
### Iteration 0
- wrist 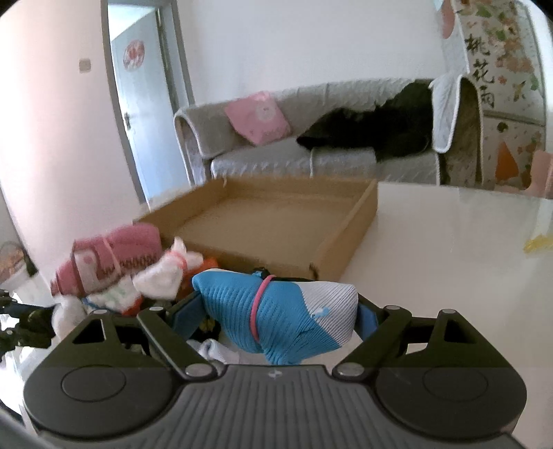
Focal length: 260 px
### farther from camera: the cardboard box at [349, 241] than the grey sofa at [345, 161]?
nope

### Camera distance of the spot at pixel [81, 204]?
48.2 in

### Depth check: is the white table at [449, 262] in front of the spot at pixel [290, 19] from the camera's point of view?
yep

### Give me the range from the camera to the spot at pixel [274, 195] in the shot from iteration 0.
19.4 in


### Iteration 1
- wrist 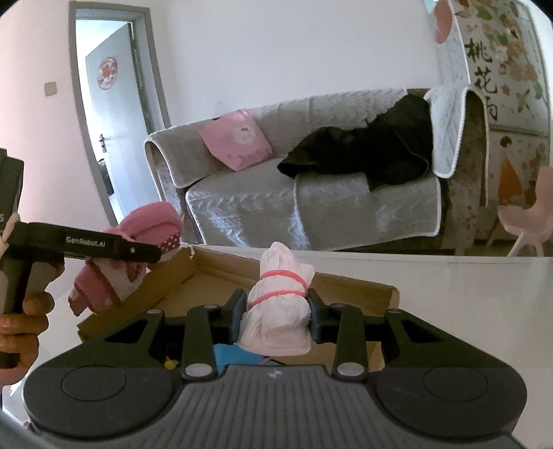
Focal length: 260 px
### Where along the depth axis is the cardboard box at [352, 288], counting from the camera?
10.2 in

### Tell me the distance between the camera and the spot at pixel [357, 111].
50.1 in


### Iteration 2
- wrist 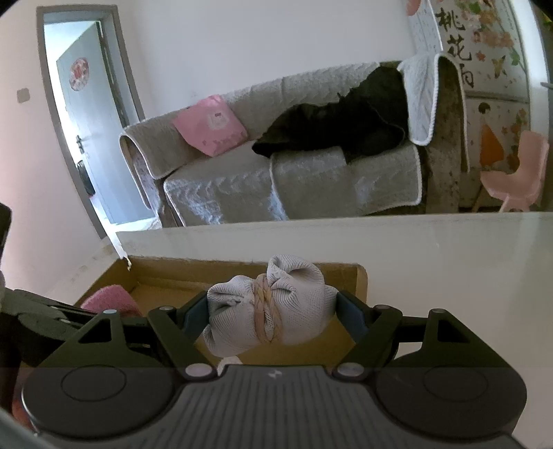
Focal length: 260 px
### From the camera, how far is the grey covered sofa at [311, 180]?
37.9 in

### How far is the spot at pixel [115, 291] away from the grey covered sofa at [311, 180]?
33.1 in

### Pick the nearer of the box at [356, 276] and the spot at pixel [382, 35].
the box at [356, 276]

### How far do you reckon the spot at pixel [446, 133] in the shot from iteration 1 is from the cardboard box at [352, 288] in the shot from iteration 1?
31.2 in


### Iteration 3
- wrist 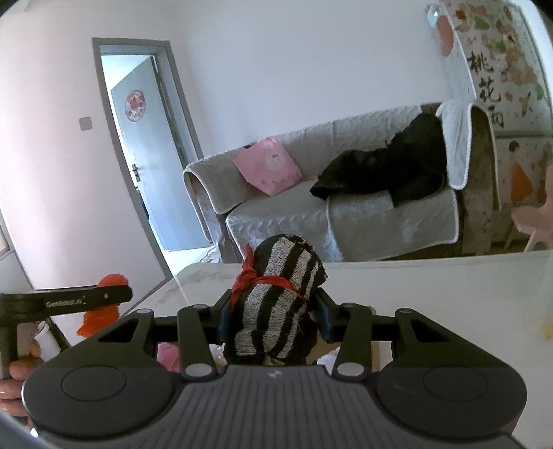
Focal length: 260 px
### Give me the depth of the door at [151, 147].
84.5 in

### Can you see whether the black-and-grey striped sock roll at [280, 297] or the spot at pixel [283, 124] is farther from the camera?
the spot at pixel [283, 124]

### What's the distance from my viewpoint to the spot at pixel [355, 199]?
43.7 in

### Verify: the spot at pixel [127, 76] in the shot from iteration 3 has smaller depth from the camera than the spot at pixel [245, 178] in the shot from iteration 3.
nope

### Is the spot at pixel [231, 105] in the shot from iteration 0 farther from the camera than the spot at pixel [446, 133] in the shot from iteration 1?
yep

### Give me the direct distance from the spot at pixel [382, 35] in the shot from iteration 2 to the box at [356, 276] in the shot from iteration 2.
63.6 in

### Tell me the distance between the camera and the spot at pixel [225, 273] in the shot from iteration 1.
14.9 in

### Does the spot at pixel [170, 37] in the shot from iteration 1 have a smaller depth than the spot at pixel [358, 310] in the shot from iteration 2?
nope

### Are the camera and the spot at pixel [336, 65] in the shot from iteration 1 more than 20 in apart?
yep

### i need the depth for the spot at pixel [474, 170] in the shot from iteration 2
34.7 in

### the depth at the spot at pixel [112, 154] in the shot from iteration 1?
79.5 in

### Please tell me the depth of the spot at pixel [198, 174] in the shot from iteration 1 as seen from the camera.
53.4 in

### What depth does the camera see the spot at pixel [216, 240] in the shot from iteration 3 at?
62.4 in

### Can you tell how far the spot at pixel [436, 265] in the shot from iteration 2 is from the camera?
9.5 in

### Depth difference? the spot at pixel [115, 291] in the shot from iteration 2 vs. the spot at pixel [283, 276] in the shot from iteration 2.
3.9 in

